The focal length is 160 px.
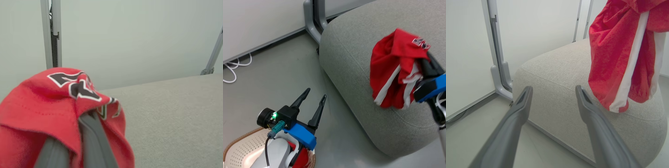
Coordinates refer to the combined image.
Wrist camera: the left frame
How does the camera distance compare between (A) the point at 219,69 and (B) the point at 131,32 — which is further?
(A) the point at 219,69

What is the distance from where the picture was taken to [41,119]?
70mm

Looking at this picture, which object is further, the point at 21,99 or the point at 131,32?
the point at 131,32

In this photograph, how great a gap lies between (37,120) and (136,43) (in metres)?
0.868

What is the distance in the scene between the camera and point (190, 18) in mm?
991

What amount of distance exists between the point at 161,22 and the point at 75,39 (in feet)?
1.560

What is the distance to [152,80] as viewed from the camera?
109.8cm

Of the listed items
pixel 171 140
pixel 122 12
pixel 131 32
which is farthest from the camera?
pixel 131 32

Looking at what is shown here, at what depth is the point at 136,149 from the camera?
342 mm

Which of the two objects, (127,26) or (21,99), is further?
(127,26)

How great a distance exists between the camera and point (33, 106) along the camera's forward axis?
0.077 m

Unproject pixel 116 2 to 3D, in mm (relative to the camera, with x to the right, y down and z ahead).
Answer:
(20, -360, 725)

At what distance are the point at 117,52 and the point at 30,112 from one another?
811 mm

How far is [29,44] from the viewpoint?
0.616 metres

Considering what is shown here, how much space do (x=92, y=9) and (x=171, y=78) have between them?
748 mm

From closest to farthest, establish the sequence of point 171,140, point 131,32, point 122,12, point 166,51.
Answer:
point 171,140 → point 122,12 → point 131,32 → point 166,51

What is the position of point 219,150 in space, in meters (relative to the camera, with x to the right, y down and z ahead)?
(0.224, 0.139, 0.372)

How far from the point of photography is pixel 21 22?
565 millimetres

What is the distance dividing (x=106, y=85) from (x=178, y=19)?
0.531 m

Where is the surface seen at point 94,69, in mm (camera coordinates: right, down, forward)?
(-91, -74, 843)

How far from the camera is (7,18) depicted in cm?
53.4

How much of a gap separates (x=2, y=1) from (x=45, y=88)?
62.3 centimetres

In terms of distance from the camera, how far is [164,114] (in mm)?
456
